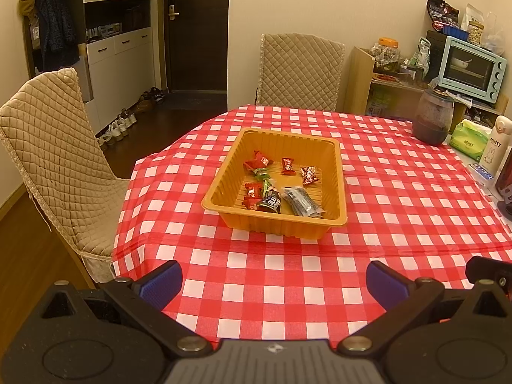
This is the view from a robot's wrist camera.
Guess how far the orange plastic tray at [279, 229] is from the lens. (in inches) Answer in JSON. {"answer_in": 17.0}
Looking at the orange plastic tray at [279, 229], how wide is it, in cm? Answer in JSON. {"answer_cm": 21.4}
